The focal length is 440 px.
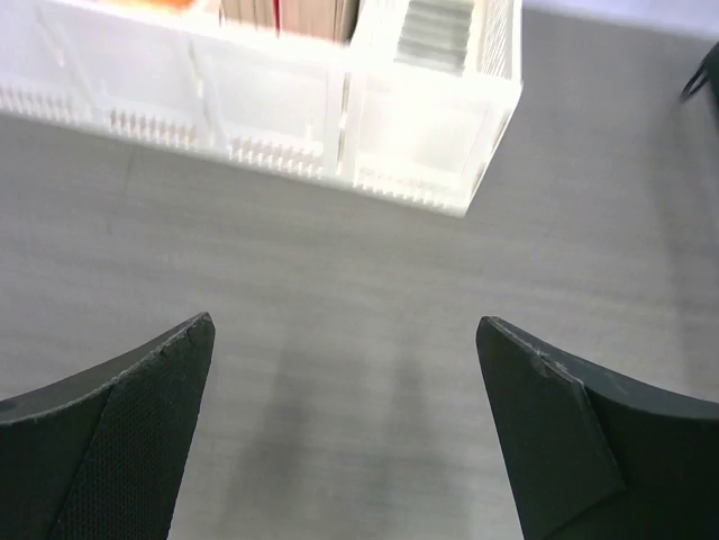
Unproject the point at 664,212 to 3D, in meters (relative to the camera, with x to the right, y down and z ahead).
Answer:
(0.206, -0.041, 0.296)

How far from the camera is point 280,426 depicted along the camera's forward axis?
202mm

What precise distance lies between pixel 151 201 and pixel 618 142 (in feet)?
1.089

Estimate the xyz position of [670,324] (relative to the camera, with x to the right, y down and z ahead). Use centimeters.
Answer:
(17.7, 3.0, 25.0)

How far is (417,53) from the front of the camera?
1.176ft

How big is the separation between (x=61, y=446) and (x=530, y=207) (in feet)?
0.910

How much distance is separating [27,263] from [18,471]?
21.8 cm

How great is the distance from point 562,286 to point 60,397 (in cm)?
24.8

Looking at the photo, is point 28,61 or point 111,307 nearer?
point 111,307

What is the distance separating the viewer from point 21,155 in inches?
10.67

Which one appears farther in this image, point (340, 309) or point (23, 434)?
point (340, 309)

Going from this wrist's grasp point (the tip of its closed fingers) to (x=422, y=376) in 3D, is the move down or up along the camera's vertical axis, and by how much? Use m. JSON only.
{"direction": "down", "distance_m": 0.034}

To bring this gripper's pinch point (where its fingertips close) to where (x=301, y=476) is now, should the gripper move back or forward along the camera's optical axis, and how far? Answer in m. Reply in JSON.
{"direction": "forward", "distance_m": 0.043}

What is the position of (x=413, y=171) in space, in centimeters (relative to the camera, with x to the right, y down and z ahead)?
(3.1, -5.9, 25.8)

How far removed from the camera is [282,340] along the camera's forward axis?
0.224 meters

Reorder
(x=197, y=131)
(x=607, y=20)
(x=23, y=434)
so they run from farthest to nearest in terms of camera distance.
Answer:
(x=607, y=20) → (x=197, y=131) → (x=23, y=434)

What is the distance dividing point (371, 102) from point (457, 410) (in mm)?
160

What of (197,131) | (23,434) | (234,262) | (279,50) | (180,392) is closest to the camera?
(23,434)

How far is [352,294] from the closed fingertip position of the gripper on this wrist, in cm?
9.2

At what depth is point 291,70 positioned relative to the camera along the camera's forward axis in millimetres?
221

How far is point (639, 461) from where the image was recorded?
2.71 inches

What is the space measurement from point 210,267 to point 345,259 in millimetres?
75

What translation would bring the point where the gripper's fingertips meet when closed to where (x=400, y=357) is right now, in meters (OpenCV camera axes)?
(0.024, 0.025, 0.076)

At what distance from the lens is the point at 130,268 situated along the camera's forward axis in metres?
0.238

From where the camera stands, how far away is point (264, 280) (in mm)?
241

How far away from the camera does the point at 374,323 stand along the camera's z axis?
233 mm

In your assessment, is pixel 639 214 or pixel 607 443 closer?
pixel 607 443
